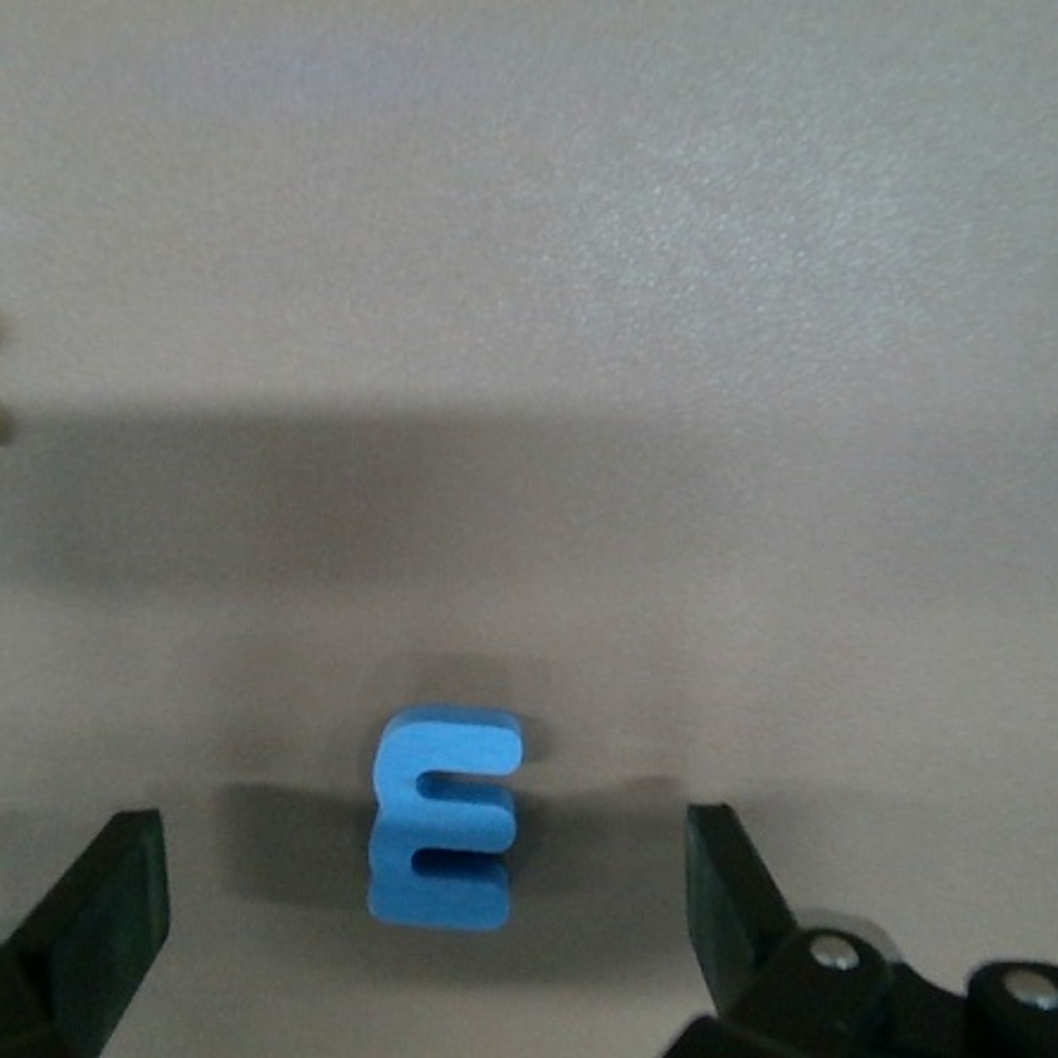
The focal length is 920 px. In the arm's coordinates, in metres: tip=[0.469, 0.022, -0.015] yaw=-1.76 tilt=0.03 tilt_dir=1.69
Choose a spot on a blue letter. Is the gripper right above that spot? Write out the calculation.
Blue letter: pixel (443, 821)
Going straight down, the gripper lands at: (427, 826)
Gap right in the picture ≈ 0.004 m
Gap up in the picture ≈ 0.008 m
Picture right, in the arm's axes = (cos(yaw), sin(yaw)) = (cos(-1.76), sin(-1.76)) = (-0.188, -0.982)
Picture up, in the arm's axes = (-sin(yaw), cos(yaw)) = (0.982, -0.188)
Move = gap right * picture right + gap up * picture up = 0.004 * (-0.188, -0.982) + 0.008 * (0.982, -0.188) = (0.007, -0.005) m
Goal = tip + move = (0.469, 0.022) + (0.007, -0.005) = (0.476, 0.017) m
Length of the move = sqrt(0.007^2 + (-0.005)^2) = 0.009 m
Lined up (within 0.02 m)? 0.009 < 0.02, so yes
